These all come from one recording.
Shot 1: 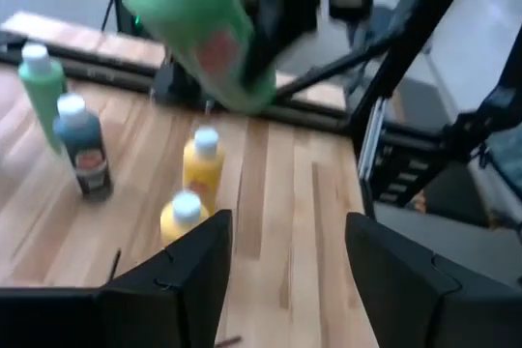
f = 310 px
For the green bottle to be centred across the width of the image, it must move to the right.
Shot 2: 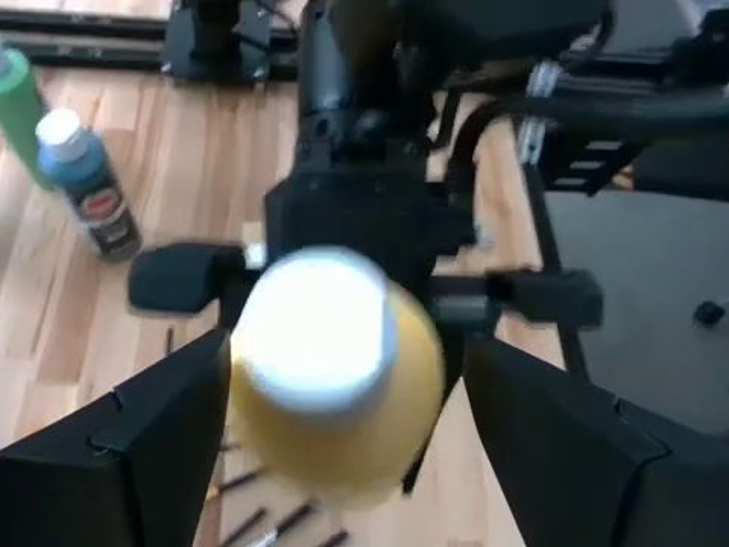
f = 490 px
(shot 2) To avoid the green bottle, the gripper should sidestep right.
